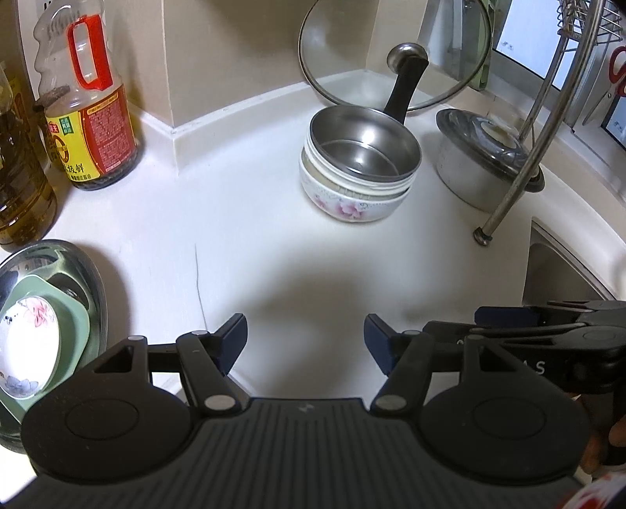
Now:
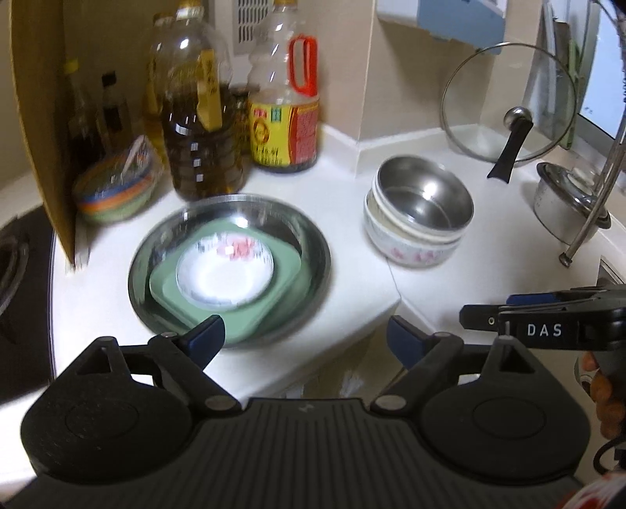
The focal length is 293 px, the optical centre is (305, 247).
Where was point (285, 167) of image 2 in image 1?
[97, 181]
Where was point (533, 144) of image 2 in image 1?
[435, 87]
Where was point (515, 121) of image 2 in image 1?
[402, 61]
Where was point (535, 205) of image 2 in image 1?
[438, 164]
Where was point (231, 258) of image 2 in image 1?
[36, 325]
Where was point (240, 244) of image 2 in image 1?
[38, 308]
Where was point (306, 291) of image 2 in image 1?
hidden
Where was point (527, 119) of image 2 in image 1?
[420, 57]
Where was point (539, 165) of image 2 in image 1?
[440, 114]
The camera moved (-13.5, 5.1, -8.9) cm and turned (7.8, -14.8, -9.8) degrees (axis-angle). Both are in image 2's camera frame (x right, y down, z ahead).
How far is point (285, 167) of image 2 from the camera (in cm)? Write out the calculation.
Match in image 1: (97, 181)
Lens distortion: too large to triangulate
Estimated depth ~ 45.8 cm
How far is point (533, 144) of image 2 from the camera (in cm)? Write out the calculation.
Match in image 1: (435, 87)
Lens distortion: too large to triangulate
Estimated depth ~ 53.0 cm
